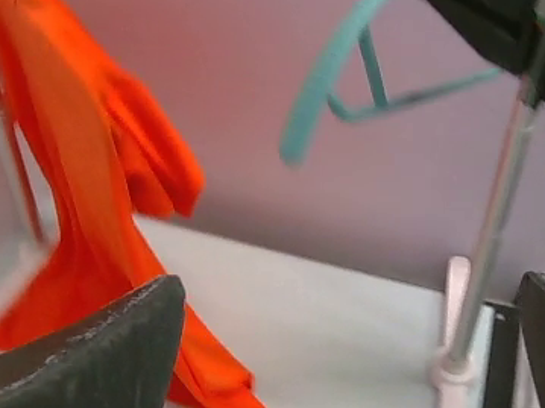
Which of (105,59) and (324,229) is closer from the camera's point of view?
(105,59)

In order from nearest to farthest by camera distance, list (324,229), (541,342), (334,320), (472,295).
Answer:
(541,342) < (472,295) < (334,320) < (324,229)

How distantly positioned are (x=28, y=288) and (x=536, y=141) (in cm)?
68.6

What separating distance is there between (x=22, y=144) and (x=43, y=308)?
217 millimetres

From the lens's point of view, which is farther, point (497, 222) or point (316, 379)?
point (316, 379)

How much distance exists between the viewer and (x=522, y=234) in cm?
77.7

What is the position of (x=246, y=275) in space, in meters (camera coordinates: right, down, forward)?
(-0.035, 0.103, 0.868)

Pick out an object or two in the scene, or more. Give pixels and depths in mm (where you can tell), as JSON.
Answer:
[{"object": "orange t-shirt", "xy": [81, 185], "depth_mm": 609}, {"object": "bare teal hanger", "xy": [339, 62]}]

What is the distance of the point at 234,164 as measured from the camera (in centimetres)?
88.3

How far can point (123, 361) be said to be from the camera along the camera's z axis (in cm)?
11.6

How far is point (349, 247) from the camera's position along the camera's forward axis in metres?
0.897

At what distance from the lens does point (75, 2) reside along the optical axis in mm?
816

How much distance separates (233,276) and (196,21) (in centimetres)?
35.0

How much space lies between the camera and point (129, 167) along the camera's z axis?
0.507 meters

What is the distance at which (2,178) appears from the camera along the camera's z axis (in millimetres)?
887

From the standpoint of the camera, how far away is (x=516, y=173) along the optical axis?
49.5cm

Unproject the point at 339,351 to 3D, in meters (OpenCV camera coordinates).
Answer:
(0.087, 0.192, 0.763)

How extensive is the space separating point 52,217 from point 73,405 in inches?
31.02
